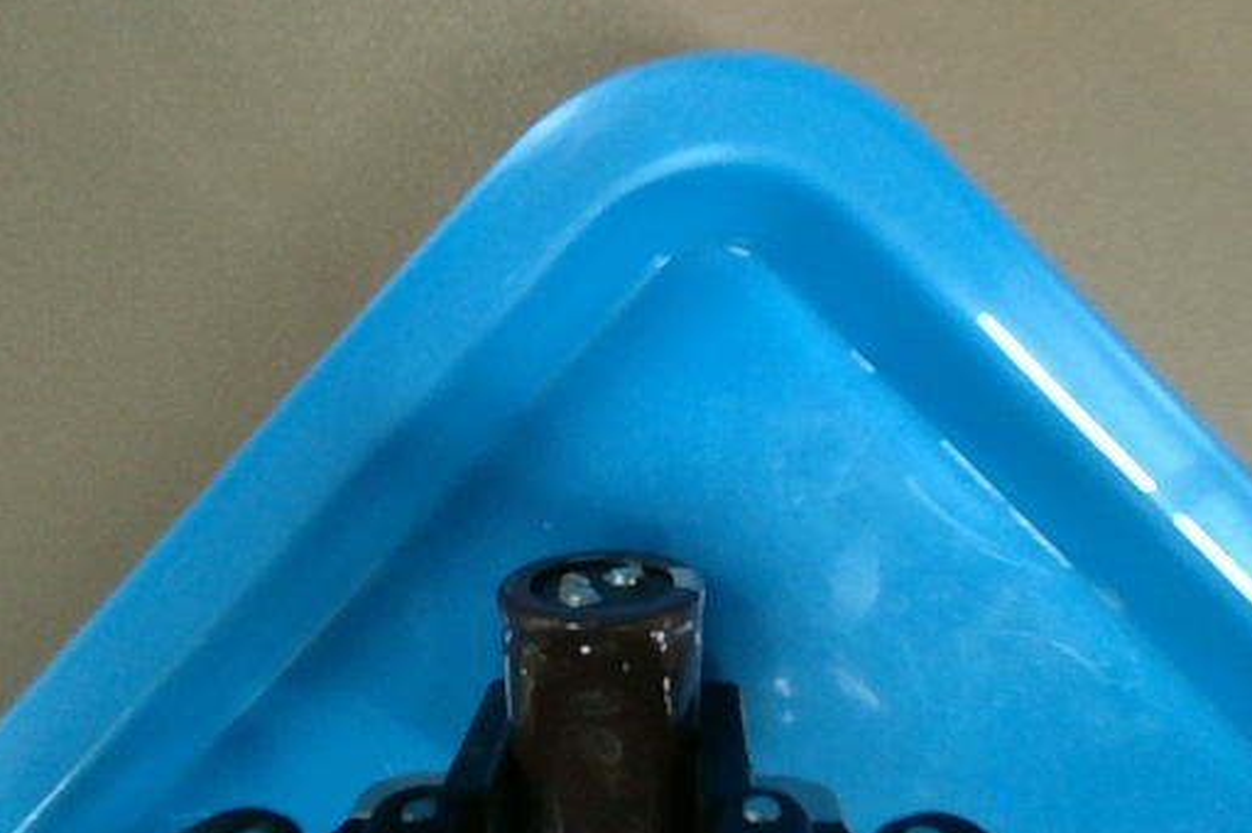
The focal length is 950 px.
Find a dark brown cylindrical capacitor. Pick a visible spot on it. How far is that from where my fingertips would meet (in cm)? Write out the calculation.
Where the fingertips would meet: at (612, 771), depth ≈ 16.4 cm
Dark brown cylindrical capacitor: at (601, 623), depth ≈ 12.8 cm
Ahead = object depth - fingertip depth = 12.8 - 16.4 = -3.6 cm
Right of the fingertips ≈ 0.1 cm
Down from the fingertips ≈ -3.4 cm
Distance = sqrt(ahead^2 + right^2 + down^2) = sqrt((-3.6)^2 + 0.1^2 + (-3.4)^2) = 5.0 cm
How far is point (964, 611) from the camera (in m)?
0.16
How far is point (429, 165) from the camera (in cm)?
14.7
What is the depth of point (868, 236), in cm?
11.9
